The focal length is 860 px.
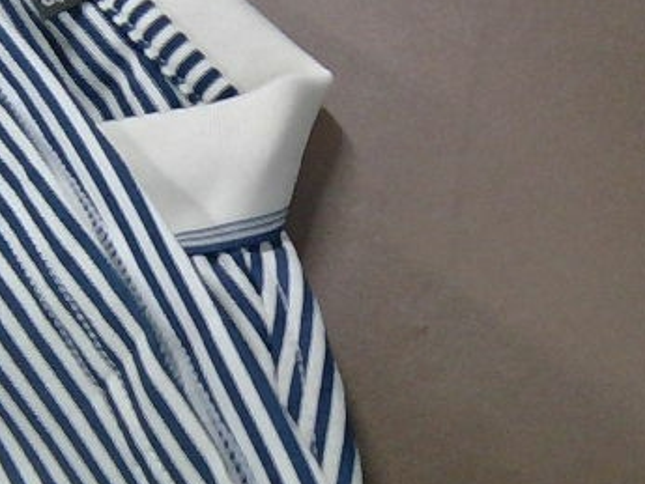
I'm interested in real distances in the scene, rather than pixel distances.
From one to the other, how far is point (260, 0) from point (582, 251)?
4.32 inches

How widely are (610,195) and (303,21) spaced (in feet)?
0.306

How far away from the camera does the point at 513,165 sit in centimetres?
22.8

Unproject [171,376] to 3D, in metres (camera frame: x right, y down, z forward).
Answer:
(-0.036, 0.032, 0.203)

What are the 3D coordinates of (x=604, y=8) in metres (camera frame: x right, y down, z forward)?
(0.074, -0.061, 0.234)

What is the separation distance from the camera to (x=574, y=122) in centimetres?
22.9

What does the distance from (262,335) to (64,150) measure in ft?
0.234

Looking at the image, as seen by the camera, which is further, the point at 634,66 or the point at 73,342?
the point at 634,66

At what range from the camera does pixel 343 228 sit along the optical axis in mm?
228

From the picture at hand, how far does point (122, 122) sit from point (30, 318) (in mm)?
56

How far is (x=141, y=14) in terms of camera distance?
23.5cm

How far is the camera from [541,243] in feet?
0.731

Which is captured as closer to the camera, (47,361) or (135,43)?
(47,361)

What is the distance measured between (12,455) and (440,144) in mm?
135

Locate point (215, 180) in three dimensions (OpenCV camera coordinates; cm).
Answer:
(-2.7, -1.5, 21.6)

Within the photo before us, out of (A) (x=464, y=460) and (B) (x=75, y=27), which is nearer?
(A) (x=464, y=460)

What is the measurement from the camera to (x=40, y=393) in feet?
0.684

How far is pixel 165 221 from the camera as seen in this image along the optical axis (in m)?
0.214

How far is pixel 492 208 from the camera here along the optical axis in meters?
0.226

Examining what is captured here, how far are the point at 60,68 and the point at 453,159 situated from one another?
109mm

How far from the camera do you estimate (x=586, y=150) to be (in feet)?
0.744
